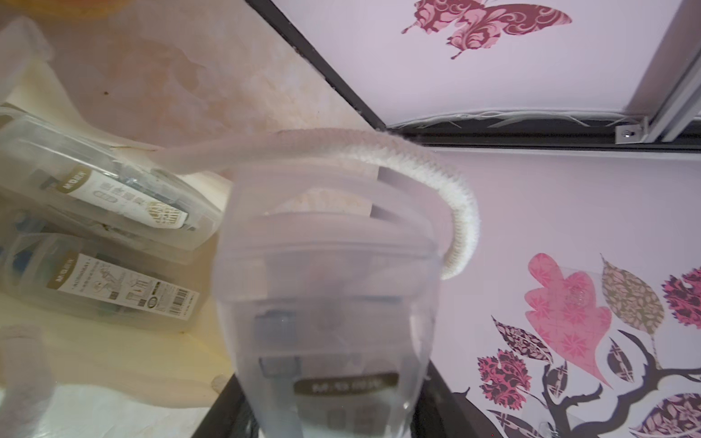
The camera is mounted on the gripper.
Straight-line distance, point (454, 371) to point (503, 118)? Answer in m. 0.446 metres
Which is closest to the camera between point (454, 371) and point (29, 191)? point (29, 191)
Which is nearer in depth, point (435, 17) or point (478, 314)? point (435, 17)
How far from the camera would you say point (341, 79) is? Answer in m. 0.519 metres
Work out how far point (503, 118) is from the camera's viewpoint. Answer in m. 0.588 metres
